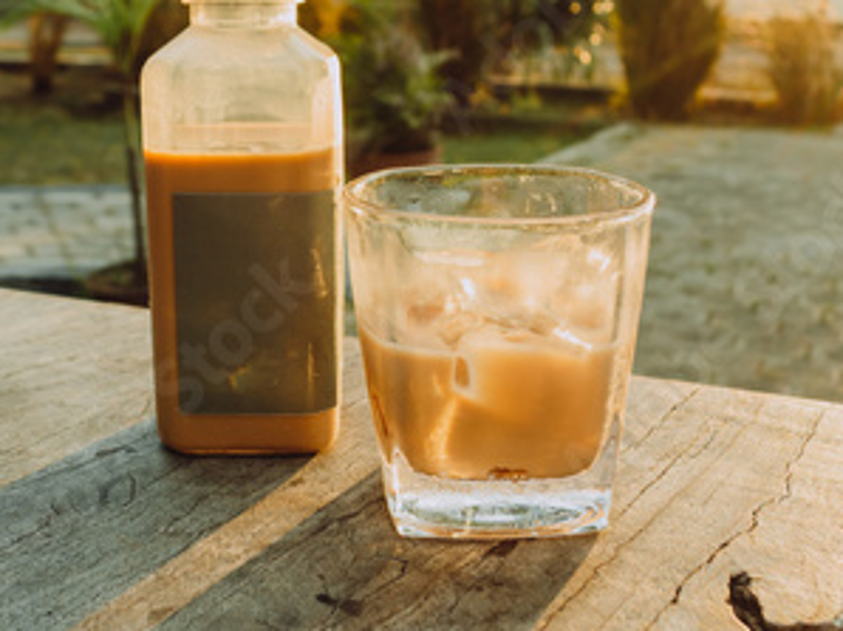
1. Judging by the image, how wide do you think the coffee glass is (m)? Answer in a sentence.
The breadth of the coffee glass is about 0.078 m.
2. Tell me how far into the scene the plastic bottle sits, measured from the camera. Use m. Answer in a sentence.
The plastic bottle appears at a camera distance of 0.553 m.
